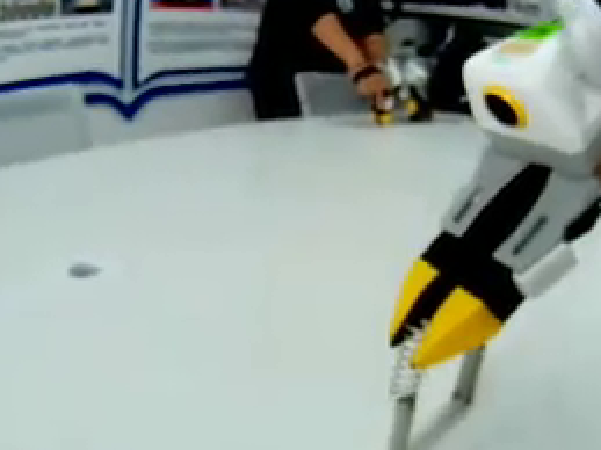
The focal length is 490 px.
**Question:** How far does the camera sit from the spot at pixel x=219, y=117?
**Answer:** 266.6 centimetres

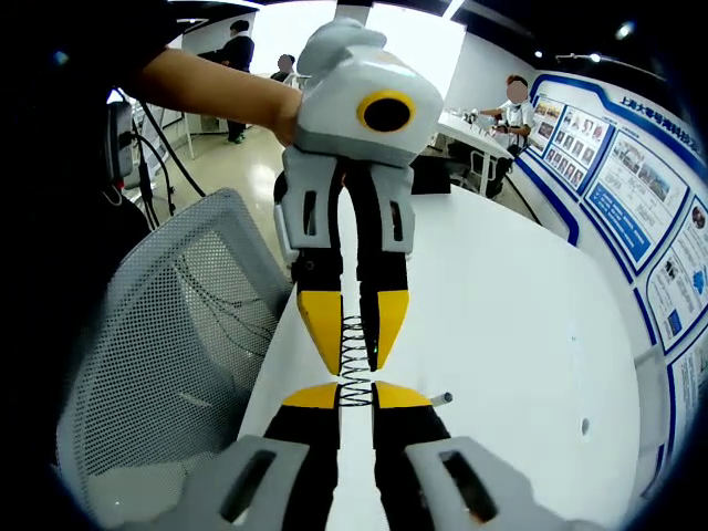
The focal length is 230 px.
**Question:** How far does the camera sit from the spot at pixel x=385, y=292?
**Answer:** 12.9 centimetres

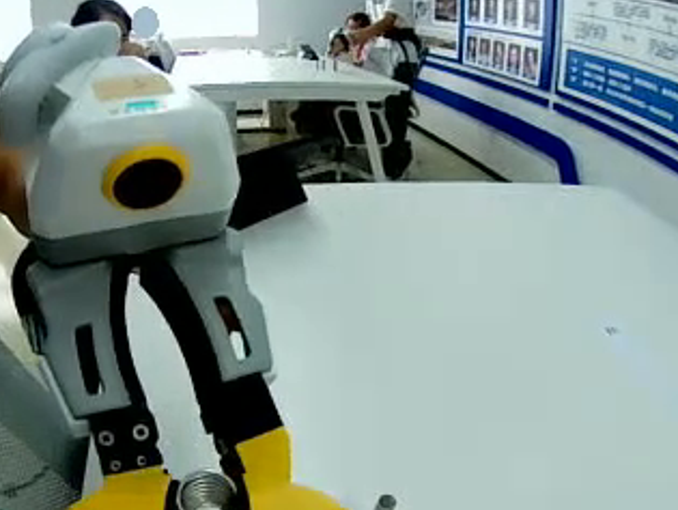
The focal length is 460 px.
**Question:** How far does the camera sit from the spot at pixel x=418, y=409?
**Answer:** 38.1 centimetres

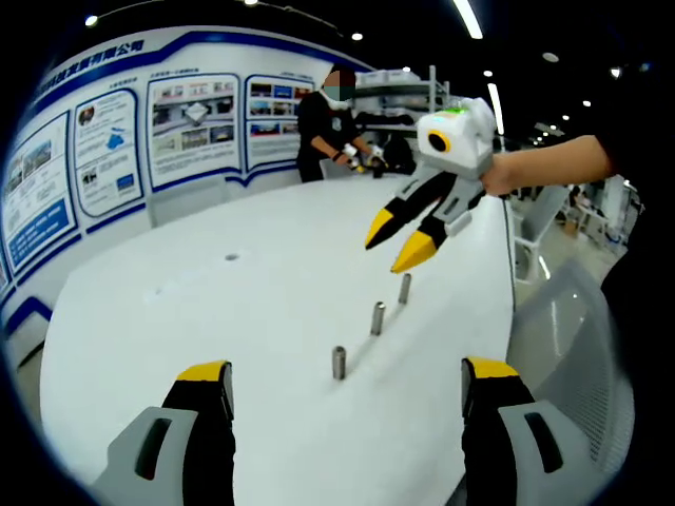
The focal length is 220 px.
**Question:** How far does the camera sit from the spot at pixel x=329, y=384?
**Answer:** 24.4 centimetres

